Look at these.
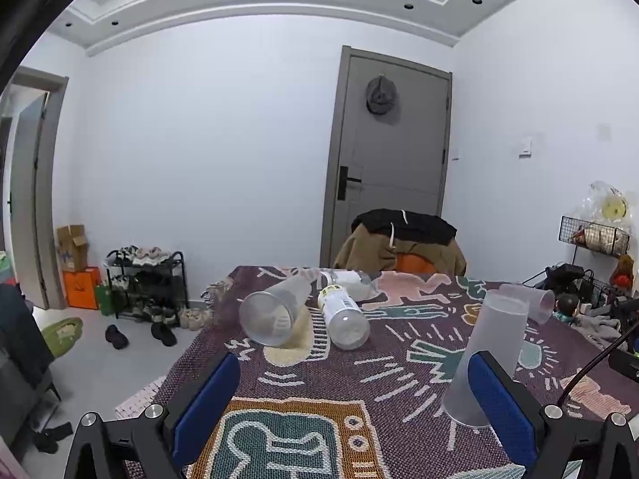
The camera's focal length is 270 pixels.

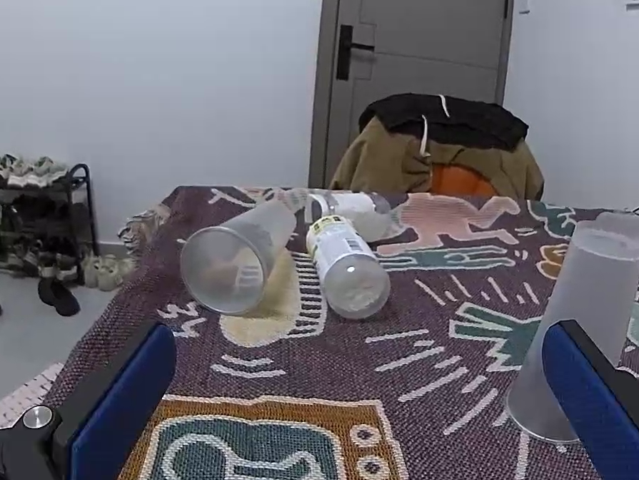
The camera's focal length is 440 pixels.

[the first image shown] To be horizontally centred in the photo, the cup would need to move left.
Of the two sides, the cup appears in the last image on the left.
